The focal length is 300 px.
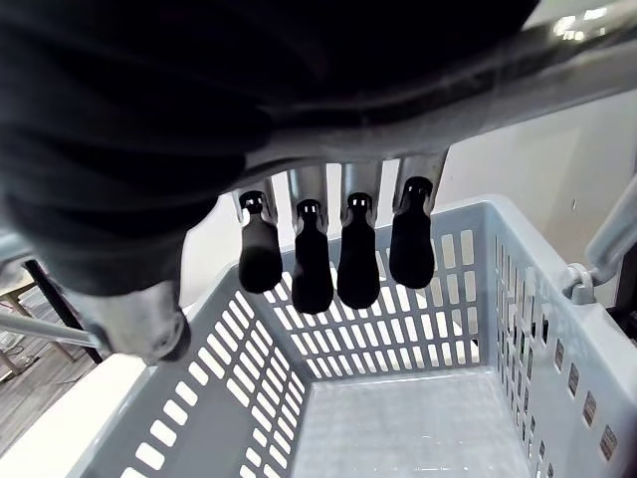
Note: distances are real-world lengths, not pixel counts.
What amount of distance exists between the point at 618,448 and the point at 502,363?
192mm

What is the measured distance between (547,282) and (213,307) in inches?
9.52

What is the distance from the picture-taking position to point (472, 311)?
28.6 centimetres

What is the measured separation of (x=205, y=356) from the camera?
0.250 metres

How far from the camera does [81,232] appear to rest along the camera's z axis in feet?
0.176

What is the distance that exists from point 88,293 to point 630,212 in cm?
16.4

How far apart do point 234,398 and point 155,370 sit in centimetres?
8.5

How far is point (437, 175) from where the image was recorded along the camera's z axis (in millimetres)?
107

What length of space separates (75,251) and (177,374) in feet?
0.648

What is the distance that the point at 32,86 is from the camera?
0.041m

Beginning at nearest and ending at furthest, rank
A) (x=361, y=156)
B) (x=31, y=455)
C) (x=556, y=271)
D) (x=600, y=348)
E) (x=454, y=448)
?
(x=361, y=156), (x=600, y=348), (x=556, y=271), (x=454, y=448), (x=31, y=455)

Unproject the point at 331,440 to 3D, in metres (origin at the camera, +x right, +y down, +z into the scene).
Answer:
(0.022, 0.199, 0.315)

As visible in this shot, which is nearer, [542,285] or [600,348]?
[600,348]

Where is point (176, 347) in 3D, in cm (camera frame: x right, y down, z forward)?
(-4.3, 3.1, 9.7)

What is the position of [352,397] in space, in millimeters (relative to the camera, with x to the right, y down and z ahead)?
(49, 169, 346)

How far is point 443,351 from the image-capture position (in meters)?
0.319

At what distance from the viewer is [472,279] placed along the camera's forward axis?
270mm

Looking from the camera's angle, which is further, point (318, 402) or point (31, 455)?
point (31, 455)

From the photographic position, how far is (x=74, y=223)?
0.053m

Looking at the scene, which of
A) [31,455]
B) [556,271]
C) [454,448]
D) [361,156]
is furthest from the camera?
[31,455]

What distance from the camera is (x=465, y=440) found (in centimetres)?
27.2

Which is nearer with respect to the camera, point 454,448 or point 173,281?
point 173,281

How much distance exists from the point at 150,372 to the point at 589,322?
0.246 metres
